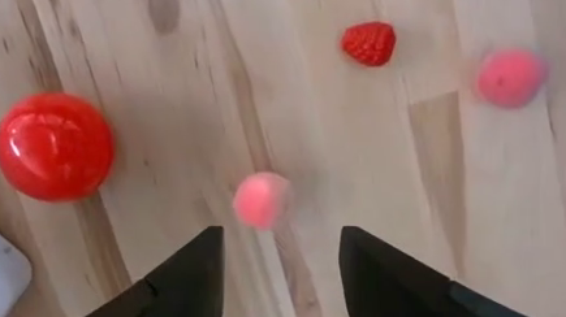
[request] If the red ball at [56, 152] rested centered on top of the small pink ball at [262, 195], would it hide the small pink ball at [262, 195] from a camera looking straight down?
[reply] yes
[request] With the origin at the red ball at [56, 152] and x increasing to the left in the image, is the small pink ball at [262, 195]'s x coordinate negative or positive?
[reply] negative
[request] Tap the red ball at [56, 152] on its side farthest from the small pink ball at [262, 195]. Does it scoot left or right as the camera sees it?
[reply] right
